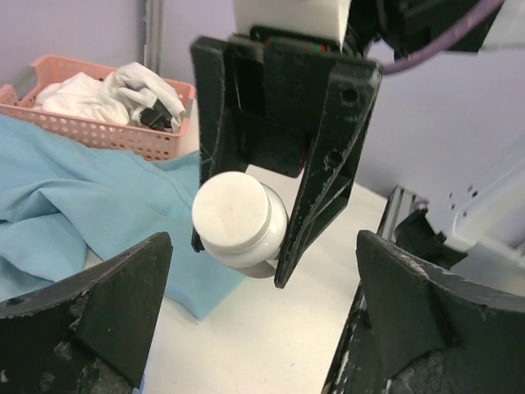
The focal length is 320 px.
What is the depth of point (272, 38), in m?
0.163
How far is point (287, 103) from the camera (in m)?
0.179
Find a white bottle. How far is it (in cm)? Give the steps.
Position in the image: (239, 215)
Edge pixels: (192, 210), (284, 234)
Size in pixels = √((284 − 192)² + (234 − 210)²) = 95 px
Actual size ≈ 4.9 cm
Depth = focal length × actual size / size in pixels = 320 × 4.9 / 95 = 16.5 cm
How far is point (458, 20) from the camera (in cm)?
19.7
